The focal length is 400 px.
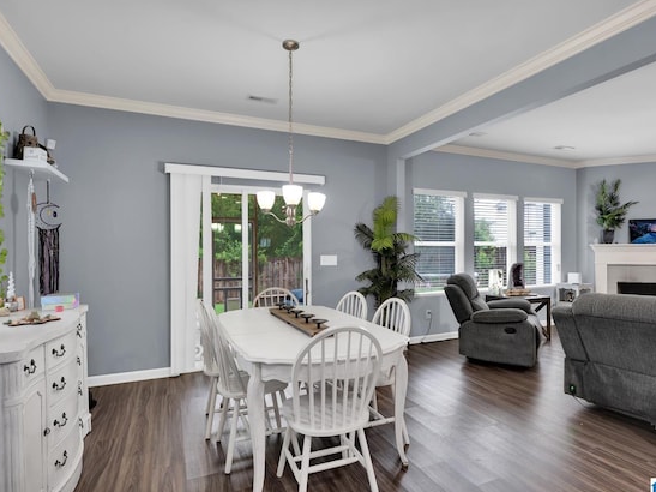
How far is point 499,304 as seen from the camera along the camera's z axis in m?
5.13

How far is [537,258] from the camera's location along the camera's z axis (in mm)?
6957

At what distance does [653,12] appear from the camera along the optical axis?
2.44 metres

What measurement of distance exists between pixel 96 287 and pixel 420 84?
3.74 m

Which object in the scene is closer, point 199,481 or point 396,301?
point 199,481

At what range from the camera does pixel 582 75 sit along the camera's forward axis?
2.90 metres

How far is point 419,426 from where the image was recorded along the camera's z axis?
9.88 feet

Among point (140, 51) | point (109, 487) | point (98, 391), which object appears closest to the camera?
point (109, 487)

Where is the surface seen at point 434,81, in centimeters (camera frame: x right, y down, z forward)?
(98, -151, 364)

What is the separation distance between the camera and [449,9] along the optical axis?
8.42ft

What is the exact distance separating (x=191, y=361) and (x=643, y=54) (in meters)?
4.68

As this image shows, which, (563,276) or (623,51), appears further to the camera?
(563,276)

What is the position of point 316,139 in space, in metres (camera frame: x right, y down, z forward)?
(-0.15, -1.35, 5.07)

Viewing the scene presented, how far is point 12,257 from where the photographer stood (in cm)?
307

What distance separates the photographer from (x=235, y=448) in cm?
274

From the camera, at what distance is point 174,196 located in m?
4.29

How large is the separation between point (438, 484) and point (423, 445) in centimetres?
45

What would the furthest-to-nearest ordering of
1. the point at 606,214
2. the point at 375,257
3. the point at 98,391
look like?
the point at 606,214 > the point at 375,257 > the point at 98,391

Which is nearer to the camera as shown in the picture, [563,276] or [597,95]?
[597,95]

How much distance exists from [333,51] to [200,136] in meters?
2.03

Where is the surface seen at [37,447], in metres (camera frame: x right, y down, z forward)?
(-1.35, 0.94, 1.87)

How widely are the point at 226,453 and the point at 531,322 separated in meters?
3.51

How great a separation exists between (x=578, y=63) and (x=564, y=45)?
0.17 m
